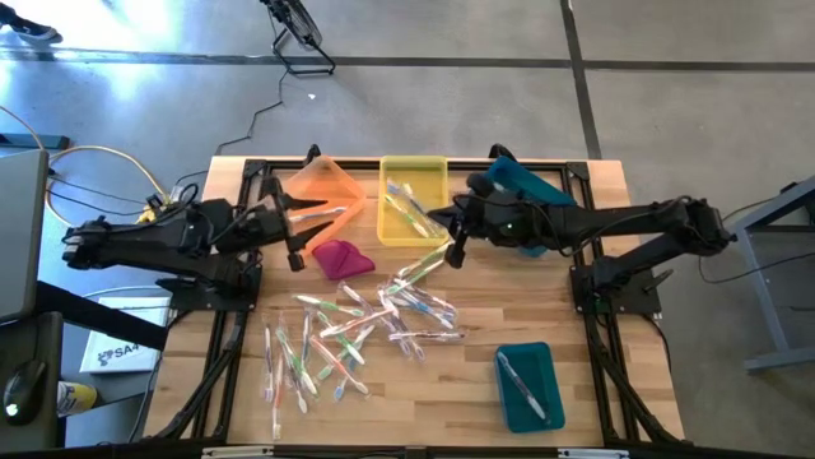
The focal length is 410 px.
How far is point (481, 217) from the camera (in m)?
0.738
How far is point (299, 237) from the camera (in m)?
0.740
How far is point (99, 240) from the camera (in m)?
0.727
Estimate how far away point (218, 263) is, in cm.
90.8
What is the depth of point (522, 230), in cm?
68.4
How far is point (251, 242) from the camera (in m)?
0.734
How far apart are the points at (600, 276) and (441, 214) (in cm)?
40.1
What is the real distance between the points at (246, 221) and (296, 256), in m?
0.113
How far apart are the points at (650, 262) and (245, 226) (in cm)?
77.8
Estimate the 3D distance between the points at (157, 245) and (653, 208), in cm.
87.0
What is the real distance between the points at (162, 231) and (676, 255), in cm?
95.6
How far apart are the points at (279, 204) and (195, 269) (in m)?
0.298
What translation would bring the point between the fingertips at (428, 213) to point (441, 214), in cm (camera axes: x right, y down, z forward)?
2.5, 0.3, -1.4
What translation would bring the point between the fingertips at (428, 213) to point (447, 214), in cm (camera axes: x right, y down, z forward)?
3.7, 0.3, -2.1
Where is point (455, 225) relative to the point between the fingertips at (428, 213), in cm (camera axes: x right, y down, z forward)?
4.9, 2.4, -5.0
